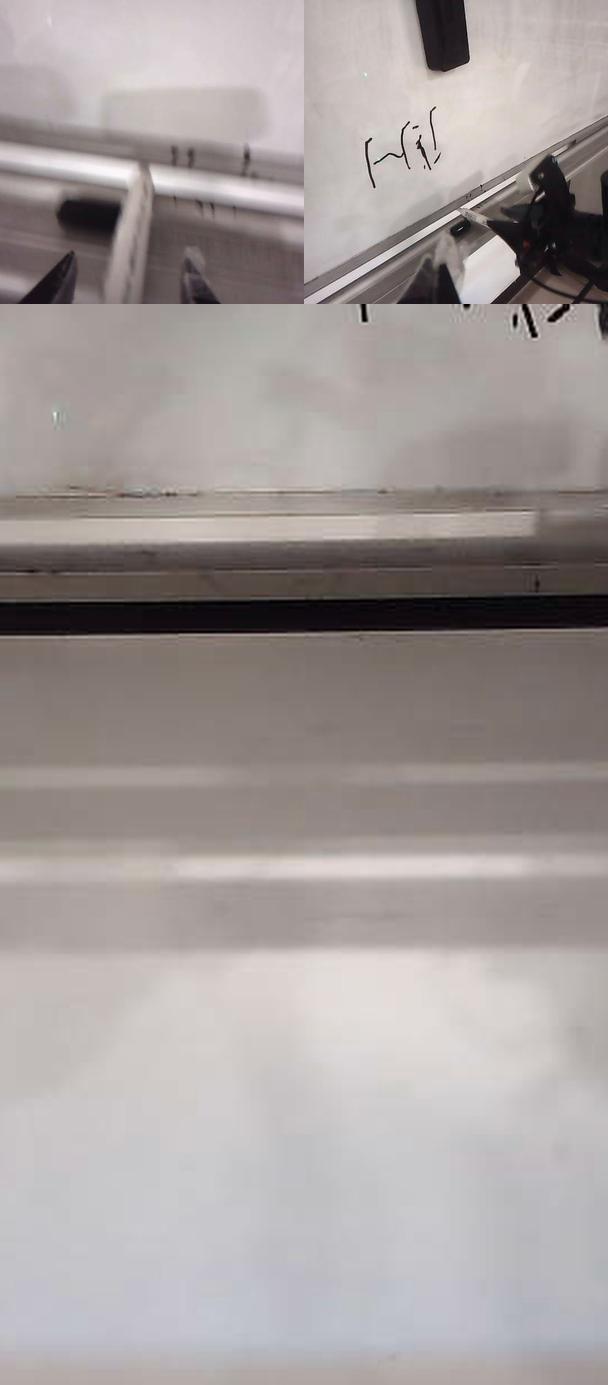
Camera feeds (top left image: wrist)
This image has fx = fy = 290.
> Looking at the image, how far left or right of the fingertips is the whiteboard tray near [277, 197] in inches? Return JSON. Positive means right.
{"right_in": 2.9}
